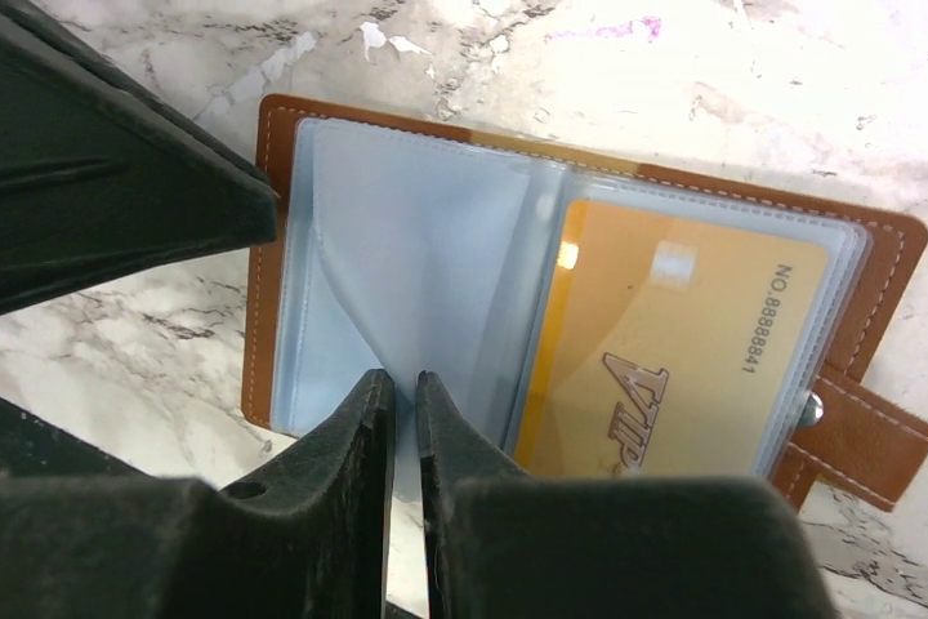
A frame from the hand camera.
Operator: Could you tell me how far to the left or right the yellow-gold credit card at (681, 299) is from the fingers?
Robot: Right: 0.065 meters
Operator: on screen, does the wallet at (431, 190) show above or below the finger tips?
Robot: Above
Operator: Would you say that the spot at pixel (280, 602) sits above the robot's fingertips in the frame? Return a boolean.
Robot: False
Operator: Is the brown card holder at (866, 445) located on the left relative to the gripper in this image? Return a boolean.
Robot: False
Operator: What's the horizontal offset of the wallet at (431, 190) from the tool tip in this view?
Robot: Right: 0.007 meters
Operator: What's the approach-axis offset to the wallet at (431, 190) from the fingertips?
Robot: 0.036 meters
